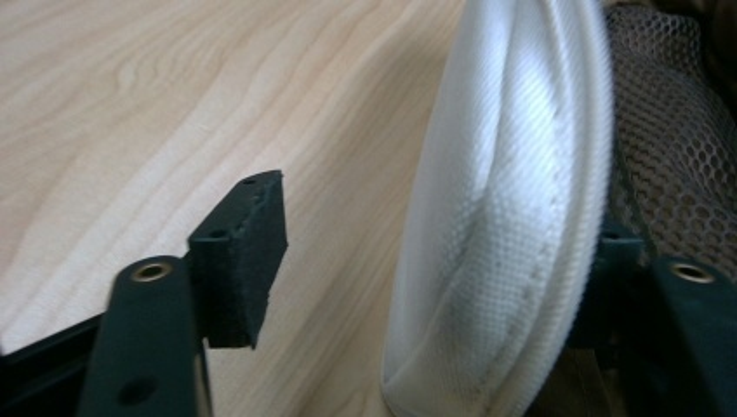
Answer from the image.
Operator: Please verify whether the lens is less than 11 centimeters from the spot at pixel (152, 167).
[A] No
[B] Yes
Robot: [A]
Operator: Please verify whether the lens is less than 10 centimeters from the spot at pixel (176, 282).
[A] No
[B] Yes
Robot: [B]
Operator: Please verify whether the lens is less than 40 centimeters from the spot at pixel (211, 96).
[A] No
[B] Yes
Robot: [B]
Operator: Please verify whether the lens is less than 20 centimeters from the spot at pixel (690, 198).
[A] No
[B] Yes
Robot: [B]
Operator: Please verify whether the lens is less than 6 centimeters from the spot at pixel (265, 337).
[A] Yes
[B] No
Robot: [B]
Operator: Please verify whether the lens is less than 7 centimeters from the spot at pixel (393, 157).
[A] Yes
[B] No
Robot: [B]
